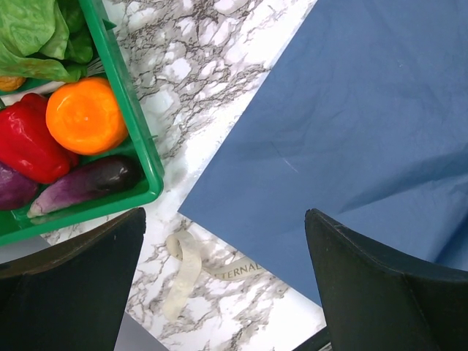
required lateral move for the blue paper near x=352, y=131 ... right
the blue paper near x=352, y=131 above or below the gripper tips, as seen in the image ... above
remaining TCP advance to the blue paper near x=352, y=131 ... 163 mm
